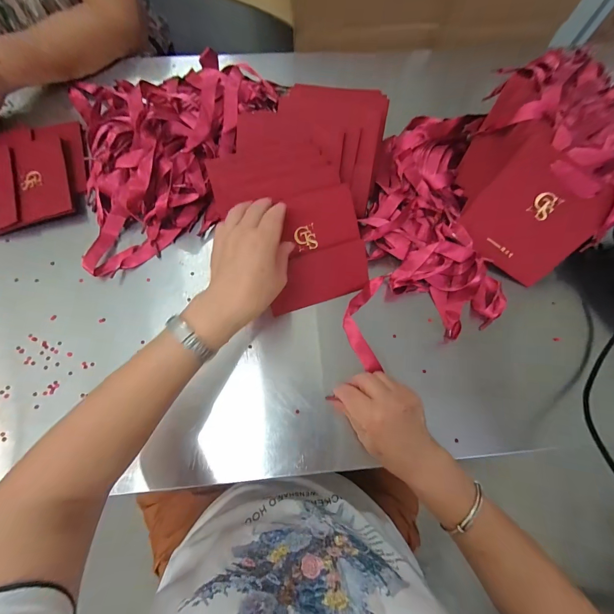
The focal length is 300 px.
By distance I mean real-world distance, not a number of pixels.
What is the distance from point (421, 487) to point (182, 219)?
0.458 m

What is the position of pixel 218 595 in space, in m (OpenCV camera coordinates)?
(-0.063, 0.206, 0.210)

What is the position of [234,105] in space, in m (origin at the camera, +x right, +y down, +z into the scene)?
(-0.102, -0.284, 0.416)

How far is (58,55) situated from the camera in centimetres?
48.7

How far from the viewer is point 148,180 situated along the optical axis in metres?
0.412

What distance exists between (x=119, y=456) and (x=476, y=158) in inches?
21.32

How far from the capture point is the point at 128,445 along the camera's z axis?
9.35 inches

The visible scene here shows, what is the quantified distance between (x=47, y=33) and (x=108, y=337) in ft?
1.637

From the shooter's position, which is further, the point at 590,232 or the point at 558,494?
the point at 558,494

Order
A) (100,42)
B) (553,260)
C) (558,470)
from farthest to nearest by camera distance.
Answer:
(558,470), (100,42), (553,260)

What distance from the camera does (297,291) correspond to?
0.392m

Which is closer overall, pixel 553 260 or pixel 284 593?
pixel 284 593

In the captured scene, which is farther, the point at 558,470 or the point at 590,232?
the point at 558,470

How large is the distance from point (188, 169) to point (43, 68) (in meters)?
0.332

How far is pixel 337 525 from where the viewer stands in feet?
1.001

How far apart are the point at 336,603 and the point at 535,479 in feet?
3.733

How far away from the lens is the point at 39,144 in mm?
459

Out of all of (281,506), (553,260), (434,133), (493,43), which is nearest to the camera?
(281,506)

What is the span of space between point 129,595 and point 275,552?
1.082ft

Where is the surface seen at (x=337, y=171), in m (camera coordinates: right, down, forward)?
(0.040, -0.178, 0.386)

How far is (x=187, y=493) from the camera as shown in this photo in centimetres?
45.1

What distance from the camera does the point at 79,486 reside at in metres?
0.207

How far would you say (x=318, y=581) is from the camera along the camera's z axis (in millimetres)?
242
